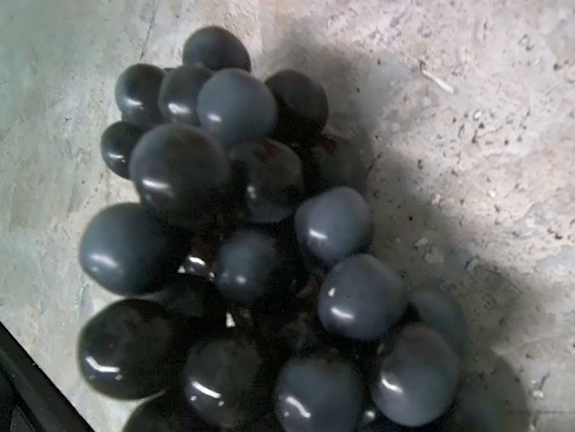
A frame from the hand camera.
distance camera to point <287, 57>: 17 centimetres
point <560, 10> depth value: 10 centimetres
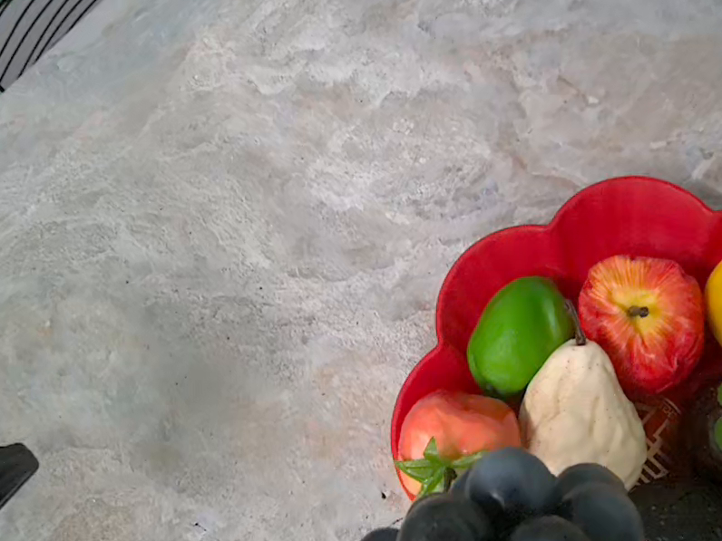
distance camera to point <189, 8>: 55 centimetres
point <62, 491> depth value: 40 centimetres
